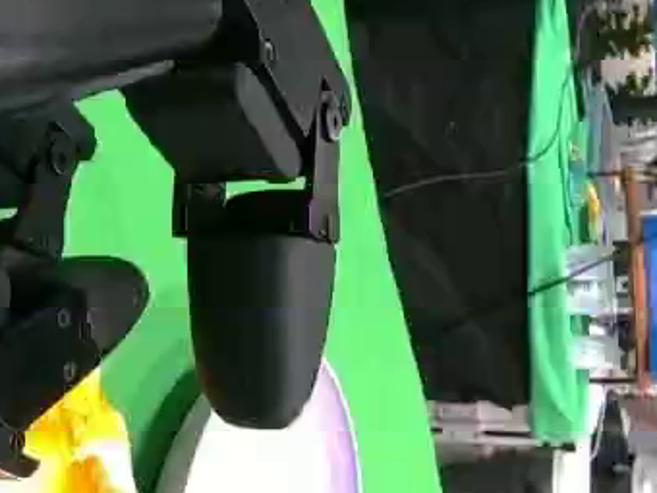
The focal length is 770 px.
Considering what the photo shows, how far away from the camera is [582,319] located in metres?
1.129

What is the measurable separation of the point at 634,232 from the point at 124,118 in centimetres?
104.0

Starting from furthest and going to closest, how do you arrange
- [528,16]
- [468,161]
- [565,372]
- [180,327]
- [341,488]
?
1. [565,372]
2. [468,161]
3. [528,16]
4. [341,488]
5. [180,327]

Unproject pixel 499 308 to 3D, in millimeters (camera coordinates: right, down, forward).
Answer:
(233, 86, 1088)

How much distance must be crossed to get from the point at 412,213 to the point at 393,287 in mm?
467

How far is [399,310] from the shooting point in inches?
24.16

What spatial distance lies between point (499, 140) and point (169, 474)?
79.3cm

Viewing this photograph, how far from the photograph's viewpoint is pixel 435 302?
1.112m

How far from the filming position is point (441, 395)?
118.3cm

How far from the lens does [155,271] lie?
0.289 m

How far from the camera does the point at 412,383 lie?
0.635 metres

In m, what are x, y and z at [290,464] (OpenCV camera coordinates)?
(-0.019, 0.110, 0.383)

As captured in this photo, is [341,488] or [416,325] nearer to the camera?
[341,488]

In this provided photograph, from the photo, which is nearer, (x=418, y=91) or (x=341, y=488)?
(x=341, y=488)

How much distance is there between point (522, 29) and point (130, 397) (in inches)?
30.08

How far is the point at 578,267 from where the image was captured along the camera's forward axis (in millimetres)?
1053

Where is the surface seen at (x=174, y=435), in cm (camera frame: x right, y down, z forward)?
(-6.0, 7.4, 29.3)

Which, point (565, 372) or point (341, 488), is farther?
point (565, 372)

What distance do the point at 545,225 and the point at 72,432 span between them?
0.905 metres

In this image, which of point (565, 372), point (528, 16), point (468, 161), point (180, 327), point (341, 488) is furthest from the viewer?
point (565, 372)

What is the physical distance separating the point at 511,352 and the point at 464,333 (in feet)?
0.225

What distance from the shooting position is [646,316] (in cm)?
115.1

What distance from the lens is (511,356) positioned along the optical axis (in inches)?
43.95
